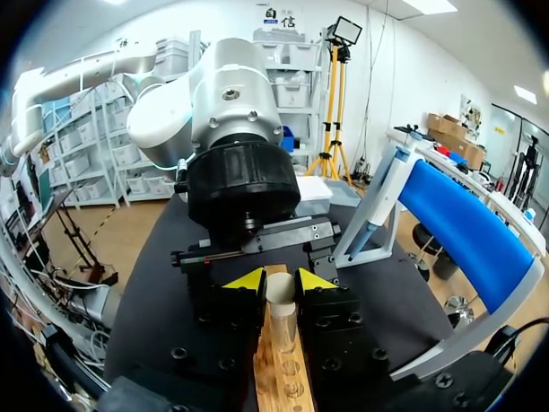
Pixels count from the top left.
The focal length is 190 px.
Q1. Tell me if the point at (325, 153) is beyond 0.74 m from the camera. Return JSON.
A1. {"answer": true}

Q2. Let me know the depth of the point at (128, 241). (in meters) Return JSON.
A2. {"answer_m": 1.43}

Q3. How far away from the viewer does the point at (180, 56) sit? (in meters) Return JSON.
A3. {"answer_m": 1.24}

